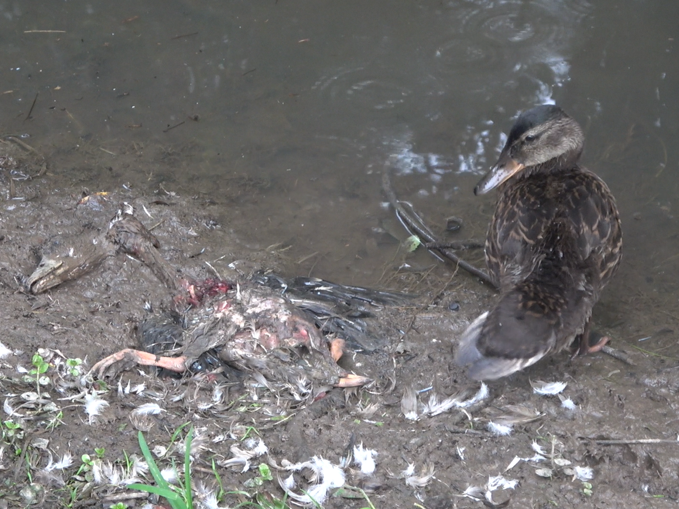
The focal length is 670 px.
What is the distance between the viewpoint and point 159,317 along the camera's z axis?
13.1 ft

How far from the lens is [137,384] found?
3289 mm

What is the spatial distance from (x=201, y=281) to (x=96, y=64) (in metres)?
2.98

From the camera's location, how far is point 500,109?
580cm

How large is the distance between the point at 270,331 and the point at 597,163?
3.35 meters

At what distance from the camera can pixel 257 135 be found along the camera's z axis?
18.8 feet

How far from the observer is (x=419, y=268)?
4860mm

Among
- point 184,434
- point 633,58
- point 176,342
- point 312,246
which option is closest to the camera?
point 184,434

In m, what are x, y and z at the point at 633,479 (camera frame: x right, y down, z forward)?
(1.34, 1.02, 3.05)

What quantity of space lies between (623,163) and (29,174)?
471 cm

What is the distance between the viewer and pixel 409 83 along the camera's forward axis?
19.8 feet

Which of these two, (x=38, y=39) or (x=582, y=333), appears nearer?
(x=582, y=333)

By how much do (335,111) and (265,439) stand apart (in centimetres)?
358

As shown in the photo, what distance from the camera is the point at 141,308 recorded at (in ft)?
13.2

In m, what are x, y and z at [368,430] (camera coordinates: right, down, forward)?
(0.14, 0.82, 3.14)

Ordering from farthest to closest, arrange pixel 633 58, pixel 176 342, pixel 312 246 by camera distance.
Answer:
pixel 633 58 > pixel 312 246 > pixel 176 342

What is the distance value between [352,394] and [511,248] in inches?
55.2

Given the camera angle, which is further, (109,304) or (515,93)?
(515,93)

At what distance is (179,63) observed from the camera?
624 cm

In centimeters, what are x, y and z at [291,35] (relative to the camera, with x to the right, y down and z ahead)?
(-46, -210, 642)

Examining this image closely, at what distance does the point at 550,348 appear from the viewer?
3.39 m

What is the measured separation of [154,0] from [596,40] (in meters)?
4.32

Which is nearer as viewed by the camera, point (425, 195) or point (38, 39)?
point (425, 195)
